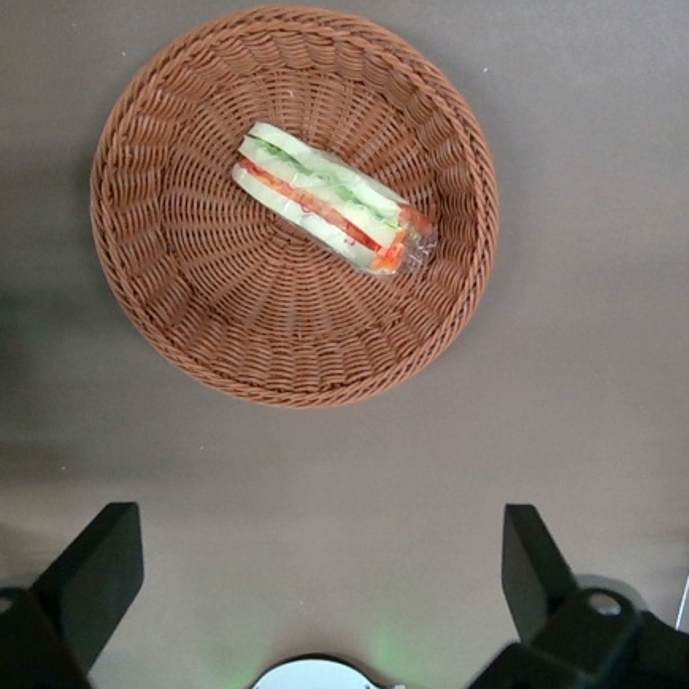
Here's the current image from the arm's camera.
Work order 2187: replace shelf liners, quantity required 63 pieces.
Question: How far does the reddish-brown basket at x=178, y=261 sit from the gripper fingertips? (in cm) No need to be exact.
Answer: 38 cm

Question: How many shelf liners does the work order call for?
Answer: The work order calls for 63 pieces.

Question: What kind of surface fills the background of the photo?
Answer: It is a plain, smooth grey surface.

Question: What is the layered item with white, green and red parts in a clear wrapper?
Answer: It is a sandwich wrapped in clear plastic.

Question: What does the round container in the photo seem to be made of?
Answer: Woven wicker

